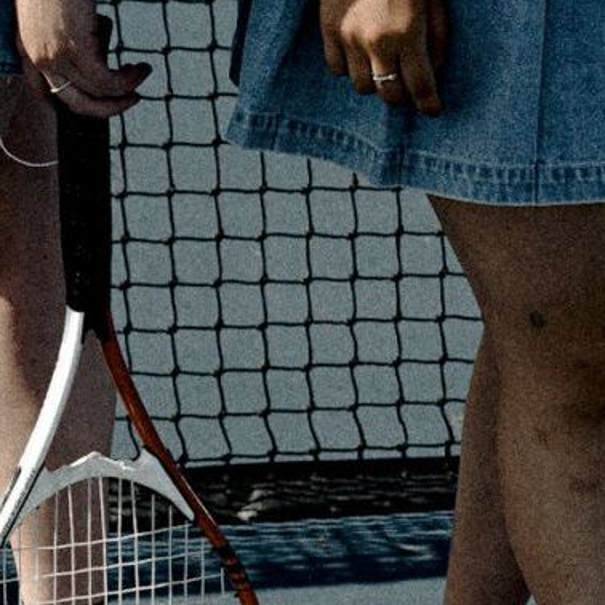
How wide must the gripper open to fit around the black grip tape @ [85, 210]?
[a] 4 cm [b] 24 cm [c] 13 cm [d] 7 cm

a

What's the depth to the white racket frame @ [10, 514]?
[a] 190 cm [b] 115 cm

a

